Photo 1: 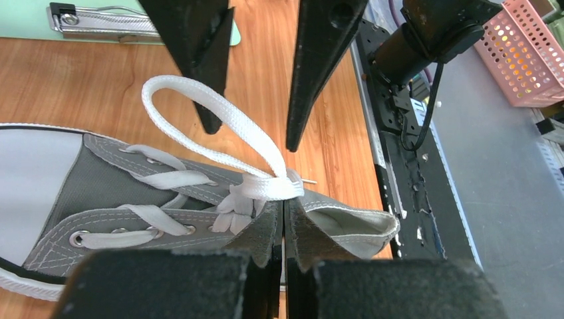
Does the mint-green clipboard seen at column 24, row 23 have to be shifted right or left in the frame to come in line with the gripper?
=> right
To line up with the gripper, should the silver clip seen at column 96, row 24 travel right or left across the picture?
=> right
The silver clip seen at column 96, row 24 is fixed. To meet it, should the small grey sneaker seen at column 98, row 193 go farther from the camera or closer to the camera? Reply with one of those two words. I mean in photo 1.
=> farther
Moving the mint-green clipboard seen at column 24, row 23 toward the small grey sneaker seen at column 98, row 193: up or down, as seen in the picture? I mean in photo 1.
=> down
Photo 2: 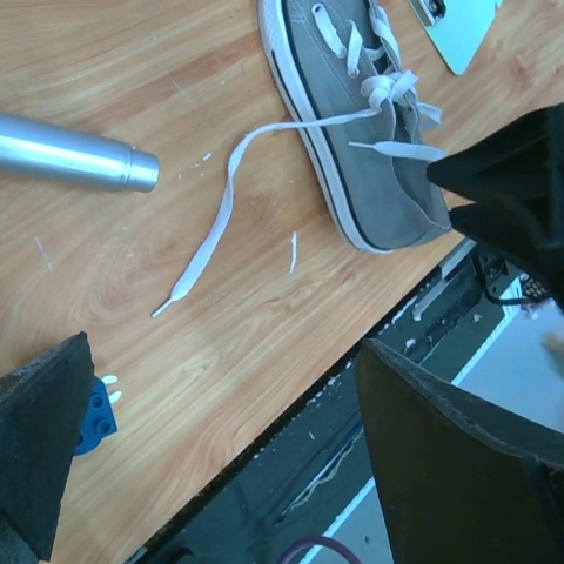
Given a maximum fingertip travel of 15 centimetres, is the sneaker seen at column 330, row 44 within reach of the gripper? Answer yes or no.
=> no
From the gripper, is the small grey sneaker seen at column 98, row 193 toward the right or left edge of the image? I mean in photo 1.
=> left
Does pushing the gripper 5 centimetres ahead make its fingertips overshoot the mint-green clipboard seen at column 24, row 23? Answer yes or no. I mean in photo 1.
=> no
